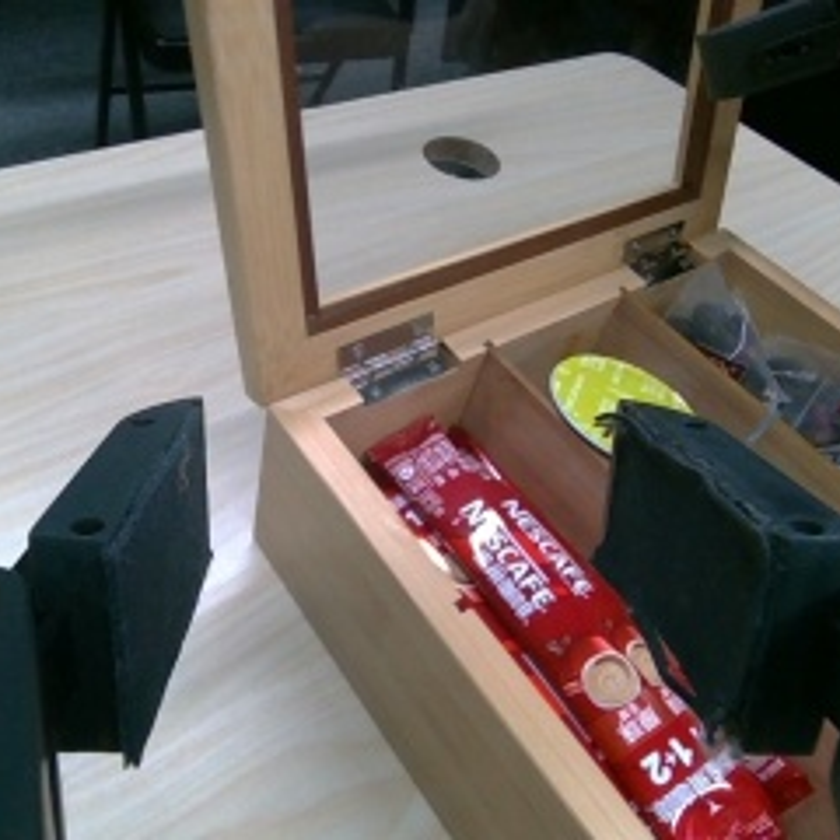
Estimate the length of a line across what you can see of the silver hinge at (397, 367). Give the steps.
Actual size ≈ 1.8 cm
Edges: (384, 334), (405, 386)
Size in pixels = √((405 - 384)² + (386 - 334)²) = 56 px
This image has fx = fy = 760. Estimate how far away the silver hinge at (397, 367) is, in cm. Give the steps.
Depth = focal length · actual size / size in pixels = 760 · 1.8 / 56 = 24.4 cm
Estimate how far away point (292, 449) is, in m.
0.221
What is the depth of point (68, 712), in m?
0.074
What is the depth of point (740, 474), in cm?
8.2
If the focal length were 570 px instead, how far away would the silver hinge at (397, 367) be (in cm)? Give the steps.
Depth = focal length · actual size / size in pixels = 570 · 1.8 / 56 = 18.3 cm
